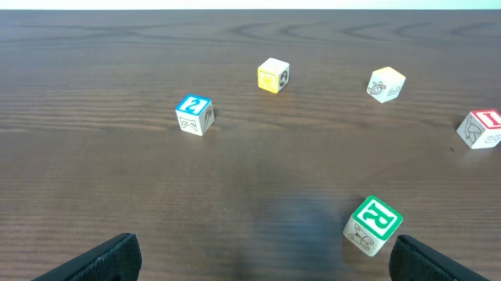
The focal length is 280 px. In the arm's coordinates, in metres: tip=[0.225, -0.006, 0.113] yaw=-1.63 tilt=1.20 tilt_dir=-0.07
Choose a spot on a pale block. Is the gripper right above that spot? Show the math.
Pale block: pixel (483, 129)
Where the gripper would land: below the image
Offset right in the image ≈ 0.228 m
Offset up in the image ≈ 0.166 m
Image right, in the arm's axes = (cos(yaw), sin(yaw)) = (cos(-1.63), sin(-1.63)) = (-0.059, -0.998)
Image up, in the arm's axes = (-sin(yaw), cos(yaw)) = (0.998, -0.059)
Move = offset right × image right + offset up × image up = 0.228 × (-0.059, -0.998) + 0.166 × (0.998, -0.059) = (0.152, -0.237) m
New position = tip + move = (0.225, -0.006) + (0.152, -0.237) = (0.377, -0.243) m
Length of the move = √(0.152² + (-0.237)²) = 0.282 m
Lined up (within 0.02 m)? 0.282 ≥ 0.02, so no
